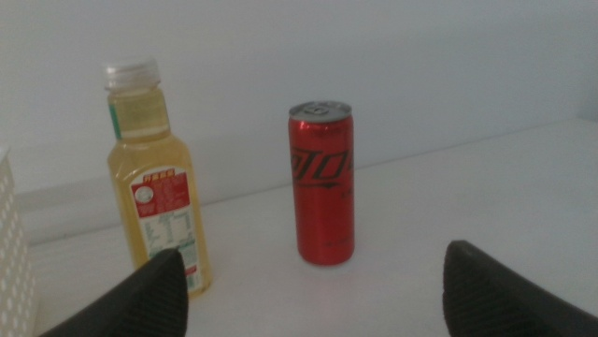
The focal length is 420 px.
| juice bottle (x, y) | <153, 178> |
